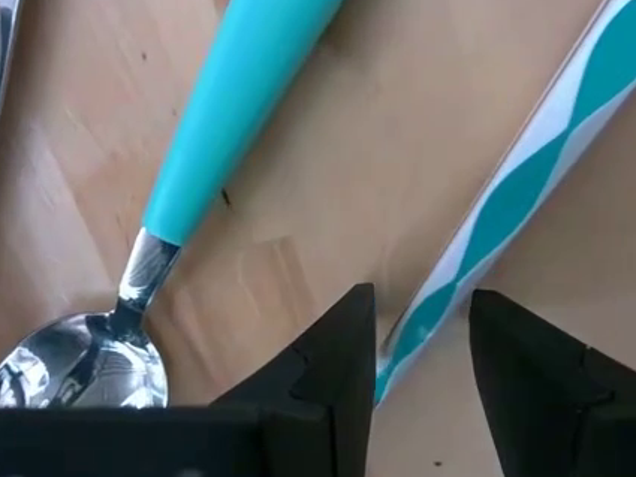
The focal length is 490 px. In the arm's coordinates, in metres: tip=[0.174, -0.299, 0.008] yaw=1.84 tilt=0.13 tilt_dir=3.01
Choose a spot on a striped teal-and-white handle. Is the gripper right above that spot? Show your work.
Striped teal-and-white handle: pixel (554, 168)
Going straight down, the gripper lands at: (424, 303)
Gap right in the picture: about 0.024 m
Gap up in the picture: about 0.033 m
Picture right, in the arm's axes = (cos(yaw), sin(yaw)) = (cos(1.84), sin(1.84)) = (-0.266, 0.964)
Picture up, in the arm's axes = (-sin(yaw), cos(yaw)) = (-0.964, -0.266)
Move = gap right * picture right + gap up * picture up = 0.024 * (-0.266, 0.964) + 0.033 * (-0.964, -0.266) = (-0.038, 0.014) m
Goal = tip + move = (0.174, -0.299) + (-0.038, 0.014) = (0.136, -0.285) m
Length of the move = sqrt((-0.038)^2 + 0.014^2) = 0.040 m
Lined up (within 0.02 m)? 0.040 >= 0.02, so no
